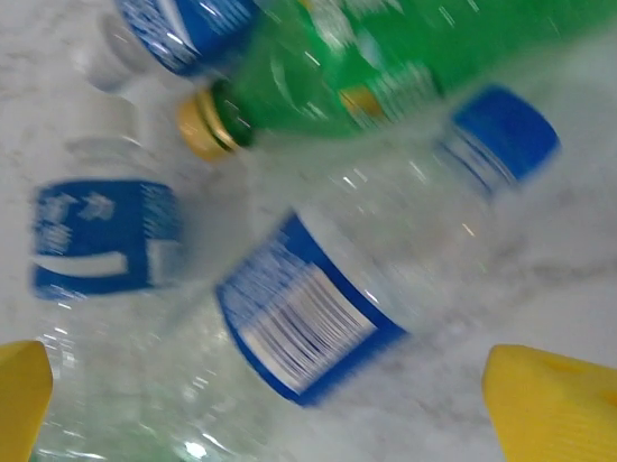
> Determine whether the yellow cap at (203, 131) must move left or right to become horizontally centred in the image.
Right
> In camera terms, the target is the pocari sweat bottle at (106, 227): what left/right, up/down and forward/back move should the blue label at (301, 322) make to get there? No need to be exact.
7 centimeters to the left; 3 centimeters up; 4 centimeters forward
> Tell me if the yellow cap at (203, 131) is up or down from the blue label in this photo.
Up
